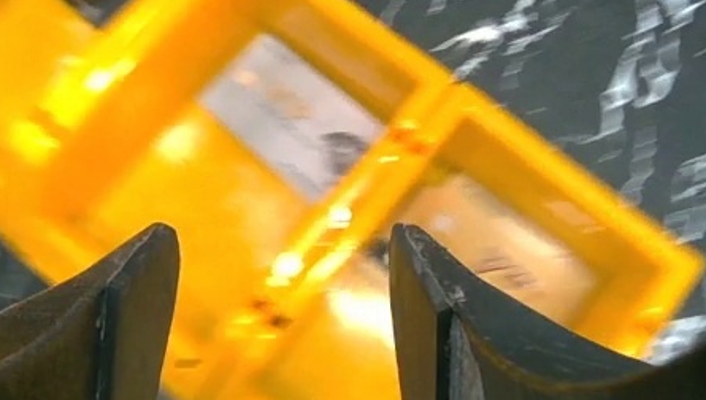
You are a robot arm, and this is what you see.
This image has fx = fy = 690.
Relative to the camera, the spot at pixel column 367, row 326 sits at a depth of 342 mm.
Relative to the camera, the spot at pixel column 141, row 351 sits at a depth of 119 mm.
Relative to the camera, the spot at pixel column 107, row 183 sits at a depth of 345 mm.
